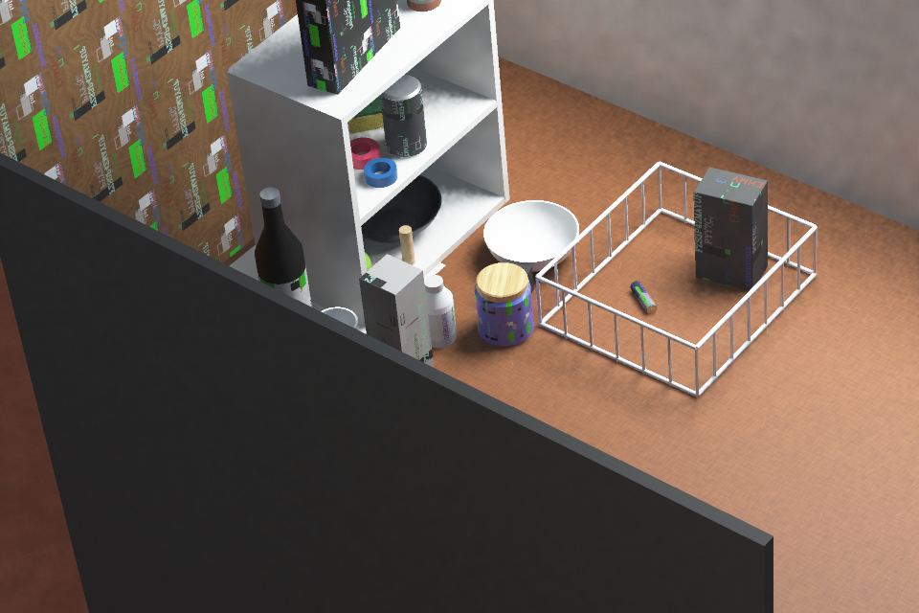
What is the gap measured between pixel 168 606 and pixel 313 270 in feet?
1.939

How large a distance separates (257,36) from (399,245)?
623 mm

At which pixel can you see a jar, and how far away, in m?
(504, 305), 4.215 m

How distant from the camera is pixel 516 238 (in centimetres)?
446.1

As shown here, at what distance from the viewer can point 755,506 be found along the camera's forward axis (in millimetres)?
3976

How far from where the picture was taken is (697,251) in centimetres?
432.6

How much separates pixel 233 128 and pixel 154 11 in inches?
14.38

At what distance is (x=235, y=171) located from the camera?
4.975m

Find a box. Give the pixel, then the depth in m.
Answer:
[730,228], 4.262 m

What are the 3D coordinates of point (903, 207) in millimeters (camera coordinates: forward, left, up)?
(4403, -722, 161)

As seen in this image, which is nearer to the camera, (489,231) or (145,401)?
(145,401)

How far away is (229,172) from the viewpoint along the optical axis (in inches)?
195.27

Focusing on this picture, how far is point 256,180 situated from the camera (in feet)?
14.075

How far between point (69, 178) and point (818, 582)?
5.005 ft

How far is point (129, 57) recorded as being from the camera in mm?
4614

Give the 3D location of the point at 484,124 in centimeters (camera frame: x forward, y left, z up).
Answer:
(445.2, -4.2, 30.0)

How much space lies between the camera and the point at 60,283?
3.976 m

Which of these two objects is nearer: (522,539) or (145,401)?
(522,539)
